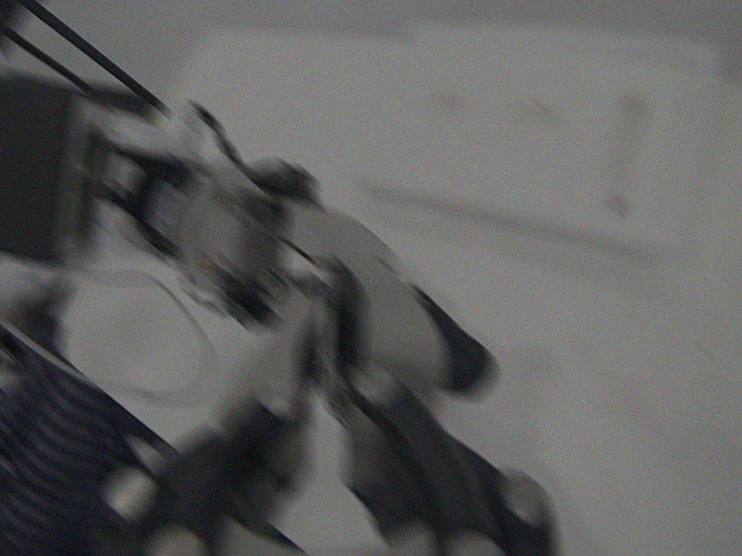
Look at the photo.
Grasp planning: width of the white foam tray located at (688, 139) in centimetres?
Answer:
28.6
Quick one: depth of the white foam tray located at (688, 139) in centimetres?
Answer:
33.1
